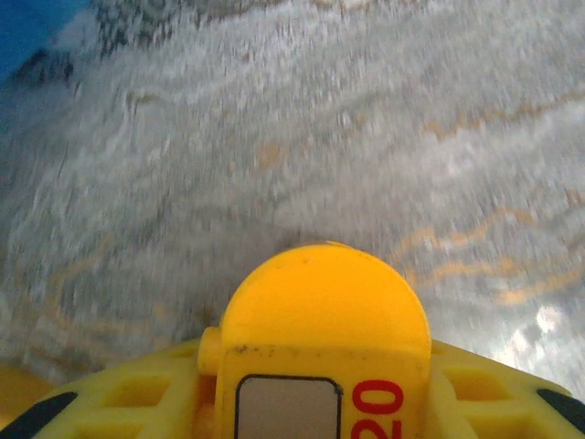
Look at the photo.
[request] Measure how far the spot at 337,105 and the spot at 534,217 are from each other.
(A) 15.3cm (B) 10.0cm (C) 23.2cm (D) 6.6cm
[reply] D
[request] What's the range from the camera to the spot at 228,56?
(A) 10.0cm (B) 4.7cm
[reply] A
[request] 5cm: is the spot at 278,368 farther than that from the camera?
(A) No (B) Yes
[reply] B
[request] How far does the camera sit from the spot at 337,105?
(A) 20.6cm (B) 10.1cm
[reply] B
